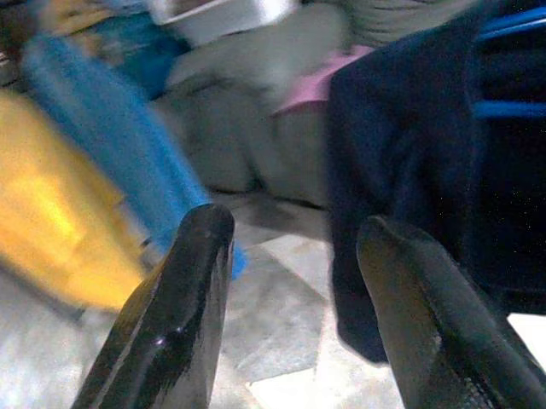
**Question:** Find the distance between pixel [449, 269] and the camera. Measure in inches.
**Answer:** approximately 2.6 inches

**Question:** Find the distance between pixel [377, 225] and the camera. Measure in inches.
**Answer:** approximately 3.6 inches

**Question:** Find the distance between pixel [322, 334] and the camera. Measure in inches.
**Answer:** approximately 34.4 inches

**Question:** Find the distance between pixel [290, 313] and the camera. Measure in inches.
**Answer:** approximately 36.7 inches

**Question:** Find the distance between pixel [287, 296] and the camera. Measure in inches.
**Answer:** approximately 38.4 inches

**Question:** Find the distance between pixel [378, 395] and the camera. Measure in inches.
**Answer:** approximately 29.5 inches

